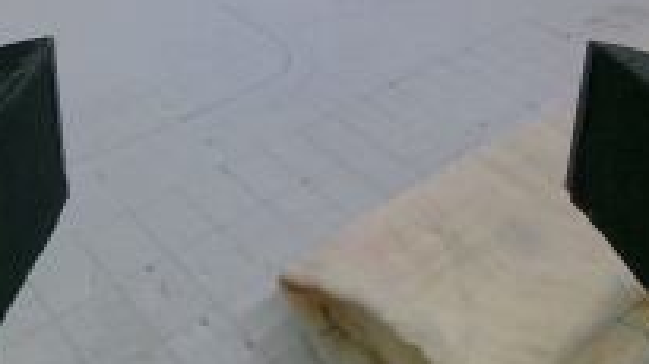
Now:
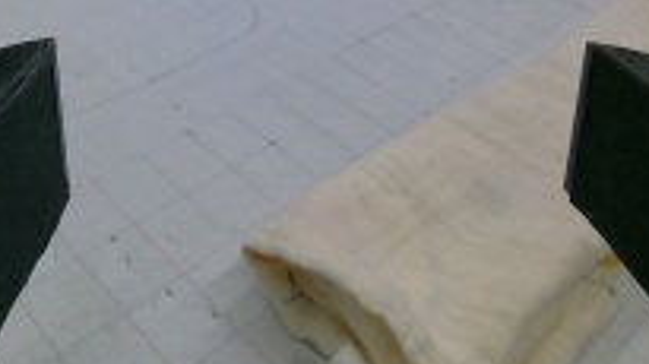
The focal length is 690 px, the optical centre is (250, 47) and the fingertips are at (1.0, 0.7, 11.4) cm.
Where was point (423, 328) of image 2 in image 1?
[459, 362]
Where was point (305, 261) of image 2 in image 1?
[340, 290]
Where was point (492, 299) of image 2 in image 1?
[527, 337]
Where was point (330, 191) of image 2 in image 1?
[363, 226]
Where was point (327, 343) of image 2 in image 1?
out of view
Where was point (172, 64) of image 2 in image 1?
[206, 103]
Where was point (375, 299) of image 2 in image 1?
[411, 330]
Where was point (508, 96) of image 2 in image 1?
[538, 139]
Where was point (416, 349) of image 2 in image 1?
out of view
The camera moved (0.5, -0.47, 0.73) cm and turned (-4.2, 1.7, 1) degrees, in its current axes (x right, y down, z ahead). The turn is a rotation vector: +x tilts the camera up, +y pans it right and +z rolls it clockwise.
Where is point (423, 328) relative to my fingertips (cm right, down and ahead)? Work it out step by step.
Match in image 1: (459, 362)
Lens distortion: small
Without the rotation = (459, 362) rotated by (4.2, -1.7, -1) degrees = (436, 297)
Disparity in y = 297 - 328 = -31 px
Pixels from centre = 297 - 47 = 250 px
Depth = (focal length × move down - pixels from centre × move ahead) / disparity = (690 × (-0.47) - 250 × 0.73) / (-31) = (-324.3 - 182.5) / (-31) = -506.8 / (-31) = 16.3 cm
Right of the camera = (x - centre x) × depth / focal length = (423 - 250) × 16.3 / 690 = 4.1 cm
Down from the camera = (y - centre y) × depth / focal length = (328 - 47) × 16.3 / 690 = 6.6 cm
From the fingertips = (right, down, depth) - fingertips = (4.1, 6.6, 16.3) - (1.0, 0.7, 11.4) = (3.1, 5.9, 4.9) cm
Would the fingertips close on that exact spot? no
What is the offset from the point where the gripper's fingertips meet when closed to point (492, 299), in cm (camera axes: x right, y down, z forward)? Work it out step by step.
Match in image 1: (527, 337)
Lens distortion: small
Without the rotation = (527, 337) rotated by (4.2, -1.7, -1) degrees = (501, 272)
Disparity in y = 272 - 299 = -27 px
Pixels from centre = 272 - 47 = 225 px
Depth = (focal length × move down - pixels from centre × move ahead) / disparity = (690 × (-0.47) - 225 × 0.73) / (-27) = (-324.3 - 164.25) / (-27) = -488.55 / (-27) = 18.1 cm
Right of the camera = (x - centre x) × depth / focal length = (492 - 250) × 18.1 / 690 = 6.3 cm
Down from the camera = (y - centre y) × depth / focal length = (299 - 47) × 18.1 / 690 = 6.6 cm
From the fingertips = (right, down, depth) - fingertips = (6.3, 6.6, 18.1) - (1.0, 0.7, 11.4) = (5.3, 5.9, 6.7) cm
Would the fingertips close on that exact spot? no
